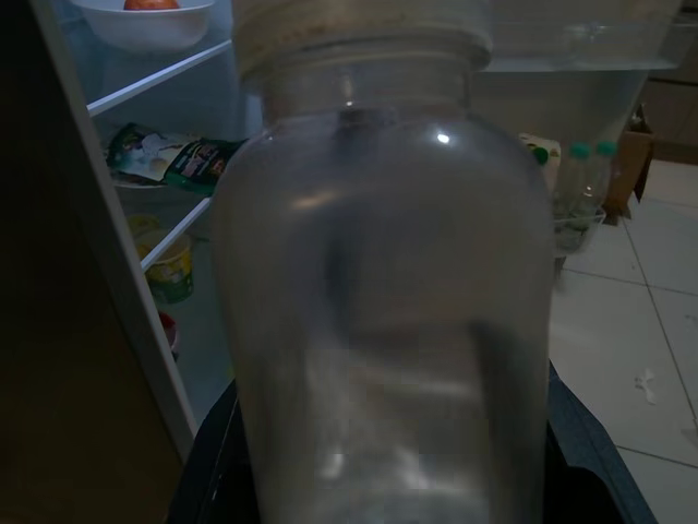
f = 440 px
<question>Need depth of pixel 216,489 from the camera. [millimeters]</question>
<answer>63 millimeters</answer>
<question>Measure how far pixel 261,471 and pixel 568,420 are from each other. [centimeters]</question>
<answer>4.9 centimeters</answer>
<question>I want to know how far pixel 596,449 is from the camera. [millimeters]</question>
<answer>68 millimeters</answer>
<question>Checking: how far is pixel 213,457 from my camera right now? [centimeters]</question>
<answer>6.7 centimeters</answer>
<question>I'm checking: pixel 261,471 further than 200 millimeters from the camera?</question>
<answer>nope</answer>
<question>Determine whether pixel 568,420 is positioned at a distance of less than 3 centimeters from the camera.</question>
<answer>nope</answer>
